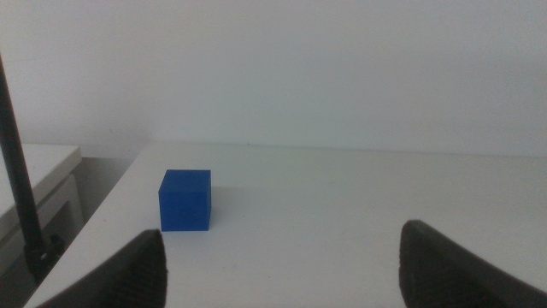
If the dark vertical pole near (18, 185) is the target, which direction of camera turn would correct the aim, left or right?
left
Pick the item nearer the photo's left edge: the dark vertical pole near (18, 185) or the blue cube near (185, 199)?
the dark vertical pole
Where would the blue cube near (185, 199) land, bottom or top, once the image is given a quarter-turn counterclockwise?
bottom
